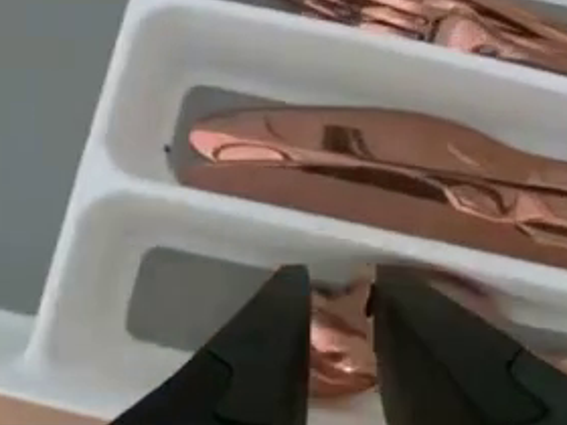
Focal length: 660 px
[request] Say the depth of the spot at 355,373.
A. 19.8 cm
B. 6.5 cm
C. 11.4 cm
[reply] A
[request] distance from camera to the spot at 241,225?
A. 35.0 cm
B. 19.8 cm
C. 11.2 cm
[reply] B
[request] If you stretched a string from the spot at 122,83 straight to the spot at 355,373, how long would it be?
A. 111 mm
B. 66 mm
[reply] A
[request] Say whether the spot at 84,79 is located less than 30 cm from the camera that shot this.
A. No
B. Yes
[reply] B
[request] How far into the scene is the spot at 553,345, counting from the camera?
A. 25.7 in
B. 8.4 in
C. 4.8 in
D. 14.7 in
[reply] B
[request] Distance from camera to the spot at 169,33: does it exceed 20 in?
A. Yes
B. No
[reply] B
